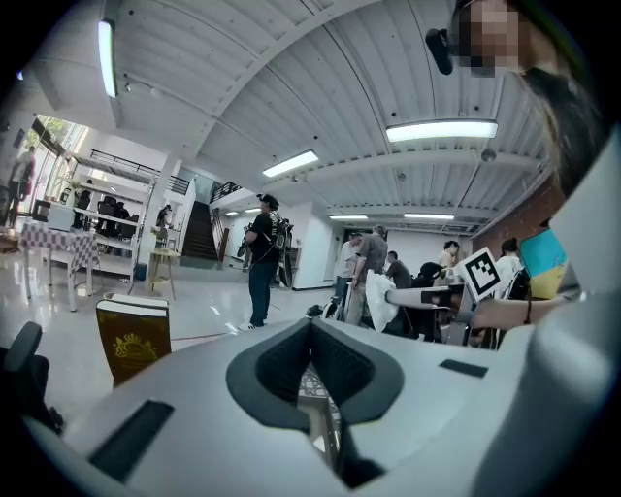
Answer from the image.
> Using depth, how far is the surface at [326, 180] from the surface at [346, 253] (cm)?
171
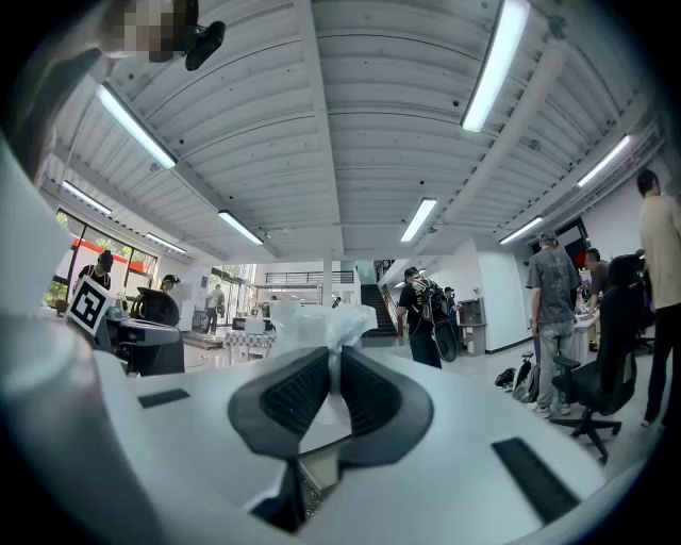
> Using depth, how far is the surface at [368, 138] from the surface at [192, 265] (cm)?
625
